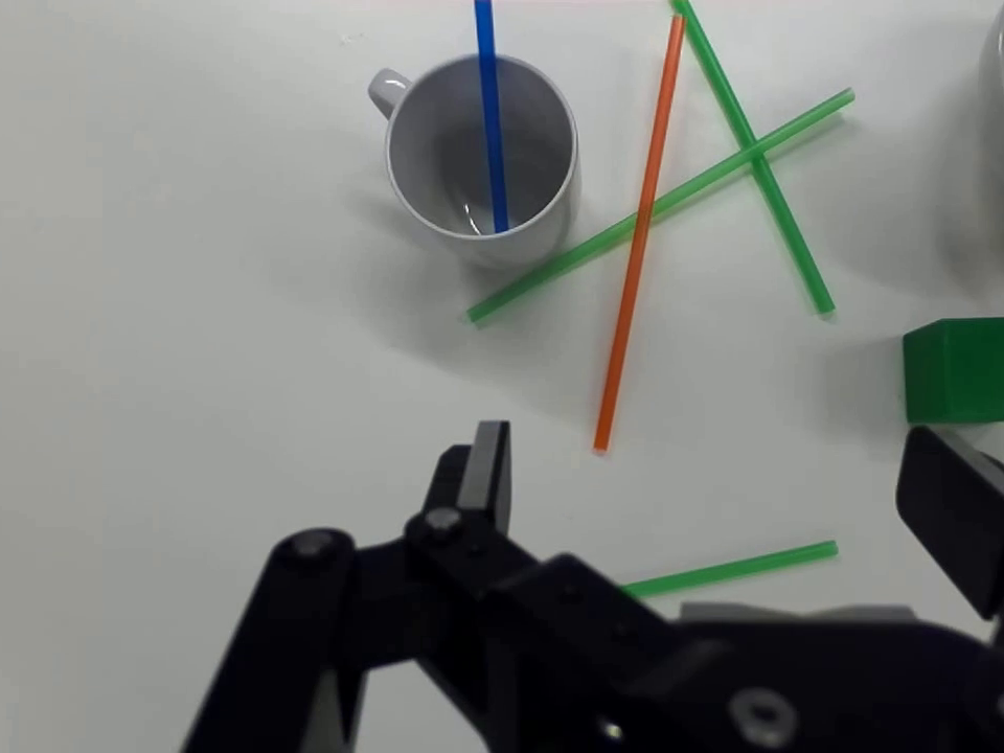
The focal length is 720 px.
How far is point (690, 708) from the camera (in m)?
0.071
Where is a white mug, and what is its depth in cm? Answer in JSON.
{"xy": [529, 247], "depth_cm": 36.6}
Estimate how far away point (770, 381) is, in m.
0.404
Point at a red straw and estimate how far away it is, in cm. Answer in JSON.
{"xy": [633, 272], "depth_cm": 41.7}
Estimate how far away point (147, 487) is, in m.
0.441
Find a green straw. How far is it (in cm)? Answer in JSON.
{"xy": [707, 180], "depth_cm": 41.5}
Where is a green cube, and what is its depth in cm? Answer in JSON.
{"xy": [979, 369], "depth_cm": 34.5}
